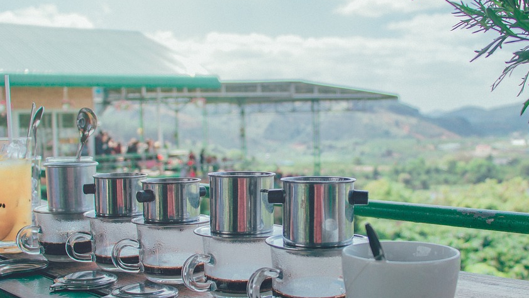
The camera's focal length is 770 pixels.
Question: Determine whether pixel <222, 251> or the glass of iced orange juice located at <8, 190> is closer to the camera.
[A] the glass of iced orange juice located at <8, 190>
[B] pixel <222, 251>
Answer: B

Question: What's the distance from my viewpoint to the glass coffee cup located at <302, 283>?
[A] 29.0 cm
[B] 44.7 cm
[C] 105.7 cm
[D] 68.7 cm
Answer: D

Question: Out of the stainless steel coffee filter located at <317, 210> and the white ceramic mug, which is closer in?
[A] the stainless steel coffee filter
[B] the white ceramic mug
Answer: B

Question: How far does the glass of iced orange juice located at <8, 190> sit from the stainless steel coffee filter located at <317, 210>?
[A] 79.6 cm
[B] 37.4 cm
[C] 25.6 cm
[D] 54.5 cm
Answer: D

